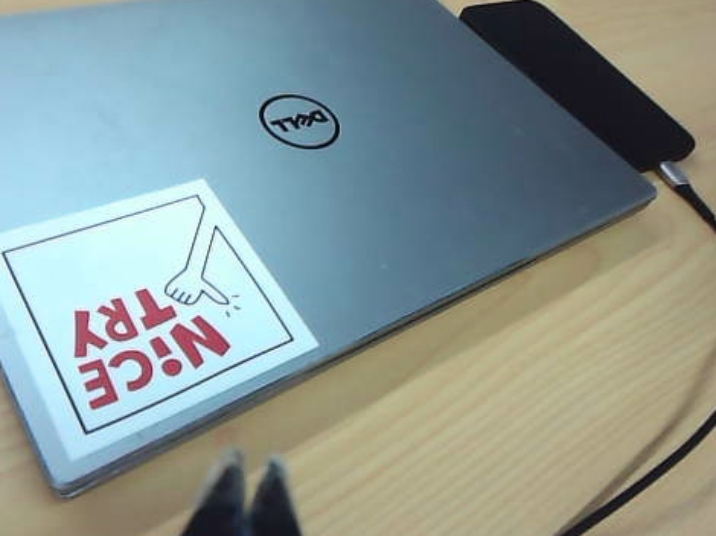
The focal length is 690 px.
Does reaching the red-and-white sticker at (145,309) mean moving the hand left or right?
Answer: Left.
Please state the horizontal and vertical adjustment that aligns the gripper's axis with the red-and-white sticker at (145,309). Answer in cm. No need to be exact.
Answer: Left 5 centimetres / down 7 centimetres.
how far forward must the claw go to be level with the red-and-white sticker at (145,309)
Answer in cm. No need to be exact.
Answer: Approximately 13 centimetres.
